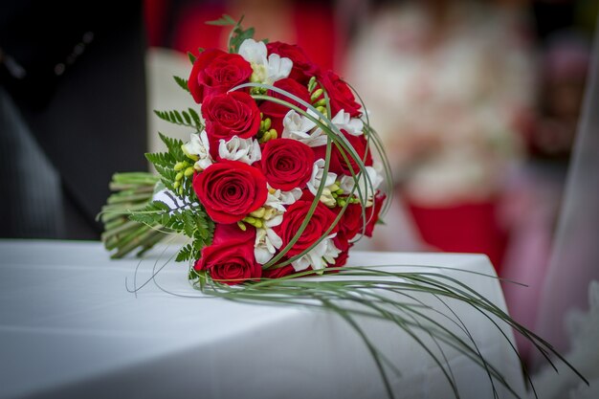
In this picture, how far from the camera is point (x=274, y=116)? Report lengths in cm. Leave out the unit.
80.0
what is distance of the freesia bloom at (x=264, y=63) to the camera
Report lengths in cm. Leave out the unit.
81.2
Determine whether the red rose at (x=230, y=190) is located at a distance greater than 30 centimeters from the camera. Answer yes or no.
Yes
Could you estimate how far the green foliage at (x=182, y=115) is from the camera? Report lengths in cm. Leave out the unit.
88.6
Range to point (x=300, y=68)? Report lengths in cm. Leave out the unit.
83.1
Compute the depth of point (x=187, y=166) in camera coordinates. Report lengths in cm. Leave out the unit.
79.5
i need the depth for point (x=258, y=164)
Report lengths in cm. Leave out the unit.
78.8
